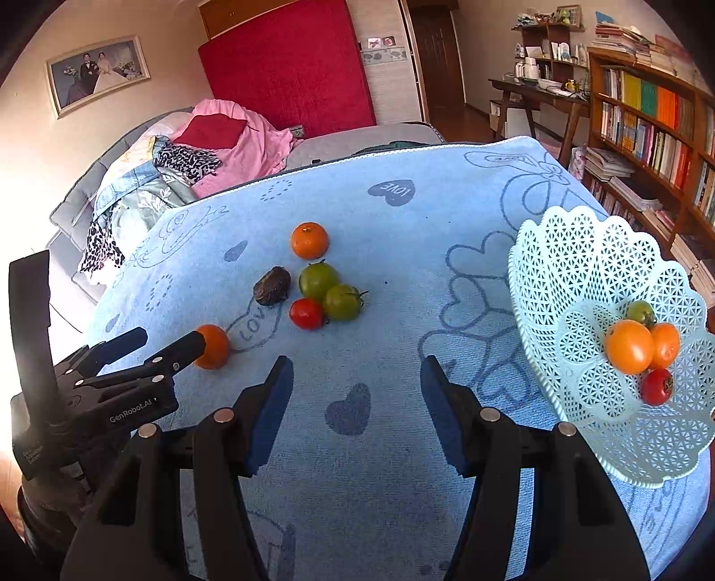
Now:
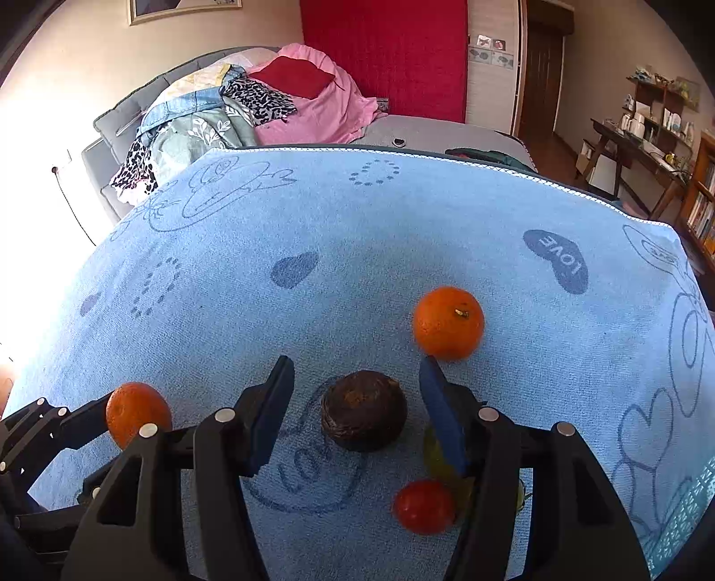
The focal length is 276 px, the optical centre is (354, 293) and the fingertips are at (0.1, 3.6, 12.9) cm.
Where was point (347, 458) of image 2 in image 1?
[272, 313]
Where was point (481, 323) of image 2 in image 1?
[322, 233]
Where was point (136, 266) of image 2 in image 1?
[141, 289]
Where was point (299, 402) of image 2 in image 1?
[247, 301]
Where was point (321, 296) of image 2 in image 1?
[251, 256]
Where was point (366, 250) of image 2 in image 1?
[271, 230]
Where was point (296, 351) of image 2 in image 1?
[243, 283]
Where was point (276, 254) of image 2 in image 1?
[225, 248]
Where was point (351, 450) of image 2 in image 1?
[271, 305]
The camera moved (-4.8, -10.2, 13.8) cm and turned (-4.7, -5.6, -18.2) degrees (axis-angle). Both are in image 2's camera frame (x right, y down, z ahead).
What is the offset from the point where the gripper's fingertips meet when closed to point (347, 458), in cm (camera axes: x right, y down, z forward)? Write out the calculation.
In image 1: (272, 313)
Lens distortion: too large to triangulate
Depth ≈ 11.7 cm
Right of the camera ≈ -0.3 cm
Down from the camera ≈ 8.0 cm
Offset = (right, down, depth) - fingertips = (-0.3, 8.0, 11.7) - (0.1, 3.6, 12.9) = (-0.4, 4.4, -1.2) cm
Between the fingers? no
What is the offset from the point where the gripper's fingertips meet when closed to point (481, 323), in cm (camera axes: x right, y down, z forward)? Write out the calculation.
In image 1: (322, 233)
Lens distortion: small
With the camera's turn undone = (322, 233) rotated by (4.7, 5.6, 18.2) degrees = (373, 206)
Disparity in y = 206 - 323 = -117 px
Pixels from centre = 206 - 293 = -87 px
Depth = (focal length × move down - pixels from centre × move ahead) / disparity = (276 × (-10.2) - (-87) × 13.8) / (-117) = (-2815.2 - (-1200.6)) / (-117) = -1614.6 / (-117) = 13.8 cm
Right of the camera ≈ 7.0 cm
Down from the camera ≈ 1.7 cm
Offset = (right, down, depth) - fingertips = (7.0, 1.7, 13.8) - (0.1, 3.6, 12.9) = (6.9, -1.9, 0.9) cm
Between the fingers? no
